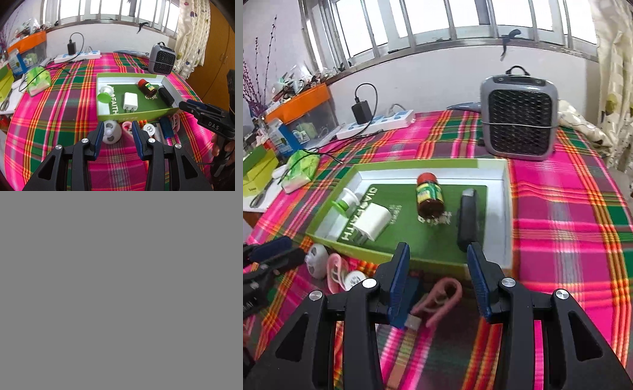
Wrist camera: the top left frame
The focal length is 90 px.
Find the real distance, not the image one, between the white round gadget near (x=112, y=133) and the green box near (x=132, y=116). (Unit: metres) 0.052 m
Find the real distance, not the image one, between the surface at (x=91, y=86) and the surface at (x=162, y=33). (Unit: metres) 0.758 m
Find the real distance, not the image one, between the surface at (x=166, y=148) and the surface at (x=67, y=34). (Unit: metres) 0.710 m
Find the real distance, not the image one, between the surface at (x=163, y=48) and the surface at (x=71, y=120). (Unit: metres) 0.375 m
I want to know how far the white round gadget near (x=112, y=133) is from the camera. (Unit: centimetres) 15.1 cm
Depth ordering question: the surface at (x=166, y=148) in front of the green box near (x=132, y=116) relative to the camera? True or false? true
